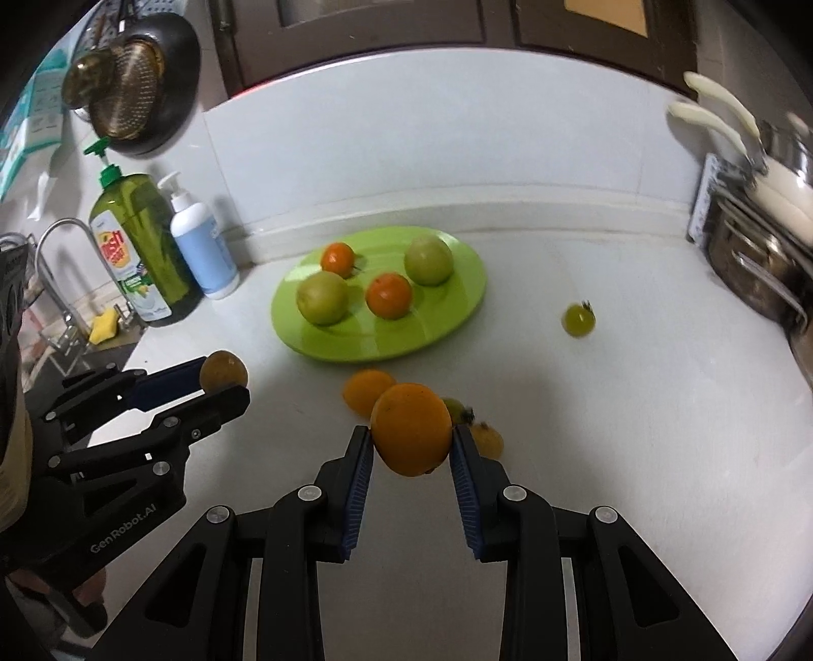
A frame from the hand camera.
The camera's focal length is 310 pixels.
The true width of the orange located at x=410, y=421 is 2.9 centimeters.
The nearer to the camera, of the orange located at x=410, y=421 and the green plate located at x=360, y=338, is the orange.
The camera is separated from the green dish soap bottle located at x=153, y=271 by 28.9 centimeters.
